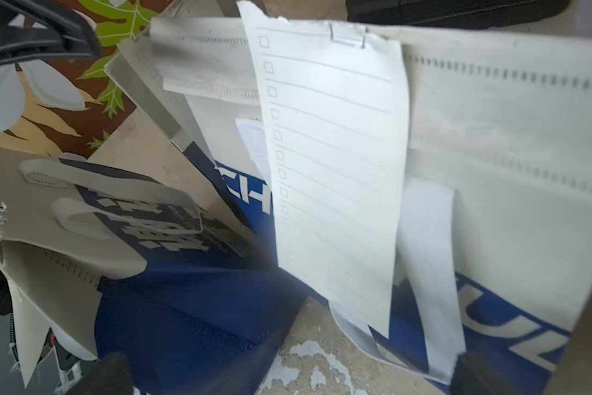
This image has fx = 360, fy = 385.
lateral and vertical fingertip move to the paper near column 329, row 71: 0.5 inches to the right, 2.3 inches up
the paper near column 329, row 71 along-axis offset from fingertips: 2.6 inches
